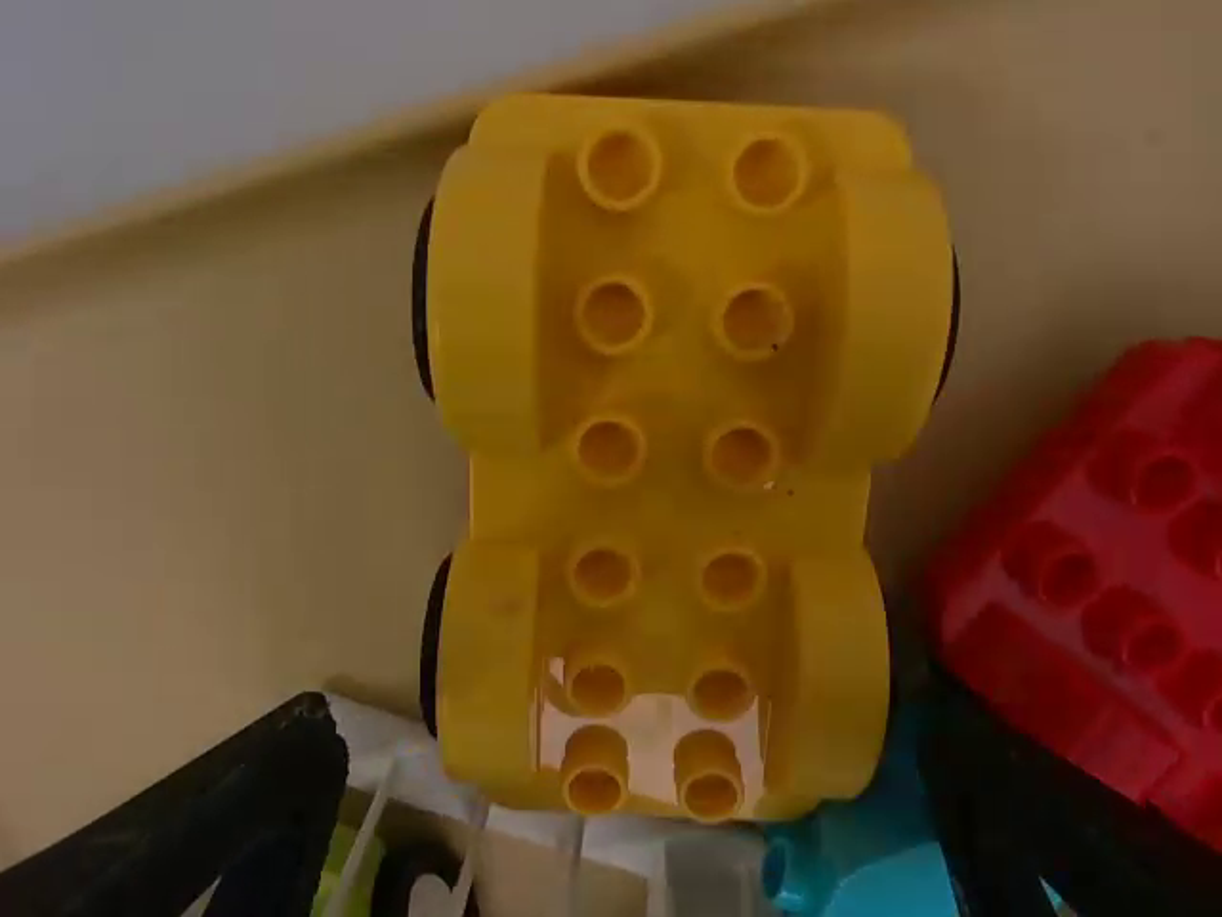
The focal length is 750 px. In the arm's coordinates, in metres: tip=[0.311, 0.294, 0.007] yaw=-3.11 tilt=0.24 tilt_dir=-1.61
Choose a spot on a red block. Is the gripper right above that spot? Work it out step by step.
Red block: pixel (1127, 574)
Going straight down, the gripper lands at: (630, 709)
Gap right in the picture ≈ 0.067 m
Gap up in the picture ≈ 0.018 m
Picture right, in the arm's axes = (cos(yaw), sin(yaw)) = (cos(-3.11), sin(-3.11)) = (-1.000, -0.032)
Picture up, in the arm's axes = (-sin(yaw), cos(yaw)) = (0.032, -1.000)
Move = gap right × picture right + gap up × picture up = 0.067 × (-1.000, -0.032) + 0.018 × (0.032, -1.000) = (-0.066, -0.020) m
Target = tip + move = (0.311, 0.294) + (-0.066, -0.020) = (0.245, 0.274) m
Length of the move = √((-0.066)² + (-0.020)²) = 0.069 m
Lined up (within 0.02 m)? 0.069 ≥ 0.02, so no
